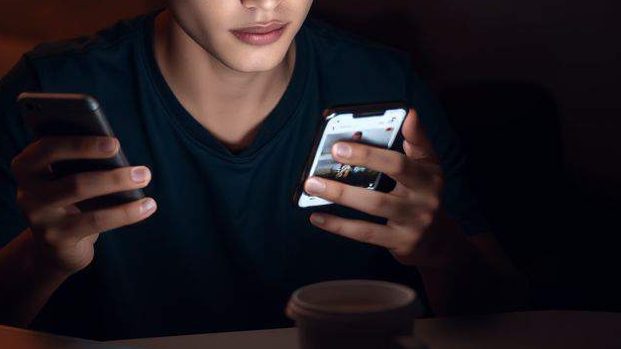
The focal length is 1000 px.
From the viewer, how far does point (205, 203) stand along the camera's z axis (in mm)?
1492

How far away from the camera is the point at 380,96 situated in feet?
5.26

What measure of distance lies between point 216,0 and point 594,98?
1617 mm

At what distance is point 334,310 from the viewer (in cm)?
75

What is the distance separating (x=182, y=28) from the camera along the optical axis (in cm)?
142

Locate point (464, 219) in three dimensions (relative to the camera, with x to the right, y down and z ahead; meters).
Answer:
(0.22, 0.06, 1.47)

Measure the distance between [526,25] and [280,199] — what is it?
1.33m

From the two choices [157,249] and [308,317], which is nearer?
[308,317]

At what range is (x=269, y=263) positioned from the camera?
60.0 inches

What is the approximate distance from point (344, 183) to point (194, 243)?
16.1 inches

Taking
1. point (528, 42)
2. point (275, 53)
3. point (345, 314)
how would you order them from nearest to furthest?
point (345, 314), point (275, 53), point (528, 42)

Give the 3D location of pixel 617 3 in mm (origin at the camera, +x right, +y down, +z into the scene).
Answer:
(781, -441, 2666)

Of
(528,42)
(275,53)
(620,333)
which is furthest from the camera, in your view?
(528,42)

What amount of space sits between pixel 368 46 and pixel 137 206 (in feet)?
2.23

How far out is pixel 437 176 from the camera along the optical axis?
1.14 metres

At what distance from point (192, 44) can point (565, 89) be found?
1.45 metres

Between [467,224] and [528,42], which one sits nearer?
[467,224]

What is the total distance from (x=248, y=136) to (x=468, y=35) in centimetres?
123

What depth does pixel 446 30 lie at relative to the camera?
2.59 meters

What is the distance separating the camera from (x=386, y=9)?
2543mm

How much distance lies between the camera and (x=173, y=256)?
1492mm

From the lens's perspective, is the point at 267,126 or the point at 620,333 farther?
the point at 267,126

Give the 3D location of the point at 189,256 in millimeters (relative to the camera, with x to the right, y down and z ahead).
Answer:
(-180, 122, 1494)
